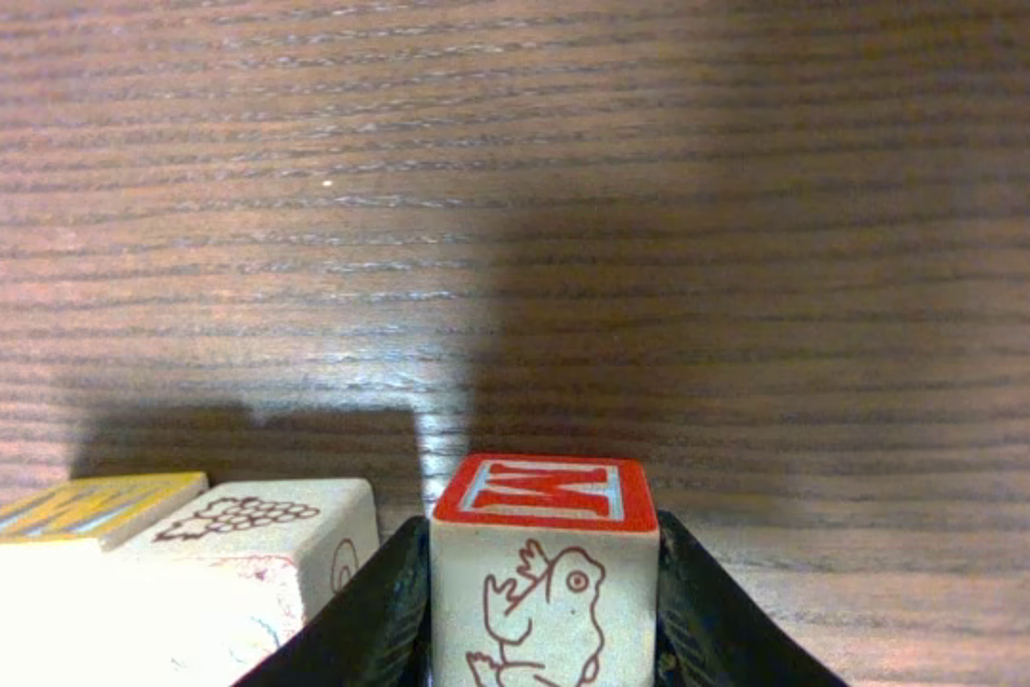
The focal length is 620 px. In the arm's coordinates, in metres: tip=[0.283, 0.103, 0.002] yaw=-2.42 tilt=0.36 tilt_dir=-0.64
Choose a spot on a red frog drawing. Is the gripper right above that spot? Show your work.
Red frog drawing: pixel (542, 626)
Going straight down, the gripper lands at: (528, 567)
Gap right in the picture ≈ 0.004 m
Gap up in the picture ≈ 0.000 m
Picture right, in the arm's axes = (cos(yaw), sin(yaw)) = (cos(-2.42), sin(-2.42)) = (-0.751, -0.661)
Picture up, in the arm's axes = (-sin(yaw), cos(yaw)) = (0.661, -0.751)
Move = gap right × picture right + gap up × picture up = 0.004 × (-0.751, -0.661) + 0.000 × (0.661, -0.751) = (-0.003, -0.003) m
Goal = tip + move = (0.283, 0.103) + (-0.003, -0.003) = (0.280, 0.100) m
Distance to move = √((-0.003)² + (-0.003)²) = 0.004 m
Lined up (within 0.02 m)? 0.004 < 0.02, so yes
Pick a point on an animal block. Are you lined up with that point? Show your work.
Animal block: pixel (546, 525)
Going straight down, the gripper lands at: (528, 567)
Gap right in the picture ≈ 0.004 m
Gap up in the picture ≈ 0.012 m
Picture right, in the arm's axes = (cos(yaw), sin(yaw)) = (cos(-2.42), sin(-2.42)) = (-0.751, -0.661)
Picture up, in the arm's axes = (-sin(yaw), cos(yaw)) = (0.661, -0.751)
Move = gap right × picture right + gap up × picture up = 0.004 × (-0.751, -0.661) + 0.012 × (0.661, -0.751) = (0.005, -0.012) m
Goal = tip + move = (0.283, 0.103) + (0.005, -0.012) = (0.288, 0.091) m
Distance to move = √(0.005² + (-0.012)²) = 0.013 m
Lined up (within 0.02 m)? 0.013 < 0.02, so yes
